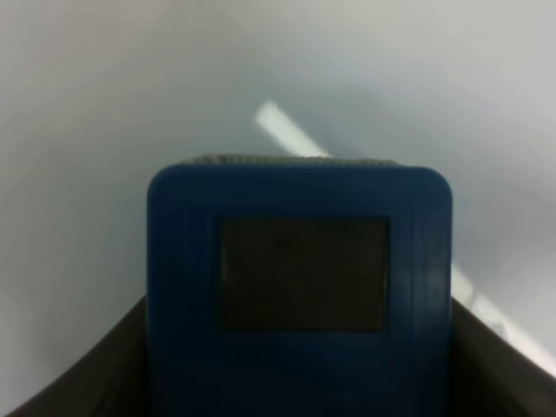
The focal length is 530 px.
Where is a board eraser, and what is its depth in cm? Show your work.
Position in the image: (300, 278)
Opposite edges: (148, 286), (449, 286)
Size in pixels = 449 − 148 = 301 px
Physical size ≈ 5.3 cm
Distance from the camera = focal length × physical size / size in pixels = 530 × 5.3 / 301 = 9.3 cm
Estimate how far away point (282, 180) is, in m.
0.092
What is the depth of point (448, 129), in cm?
16.3
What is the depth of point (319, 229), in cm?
9.3
